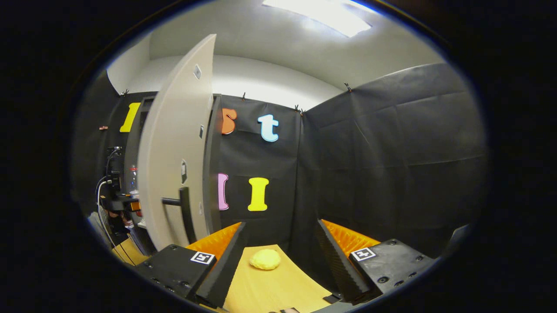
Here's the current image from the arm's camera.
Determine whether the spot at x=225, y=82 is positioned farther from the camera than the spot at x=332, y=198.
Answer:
yes
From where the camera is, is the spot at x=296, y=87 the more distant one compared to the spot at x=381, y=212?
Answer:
yes
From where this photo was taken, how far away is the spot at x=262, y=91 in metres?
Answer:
Around 1.42 m.
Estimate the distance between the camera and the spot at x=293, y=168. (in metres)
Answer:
I'd estimate 1.17 m.
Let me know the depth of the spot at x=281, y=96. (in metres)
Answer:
The depth is 1.45 m.
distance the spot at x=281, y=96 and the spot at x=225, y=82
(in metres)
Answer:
~0.69 m
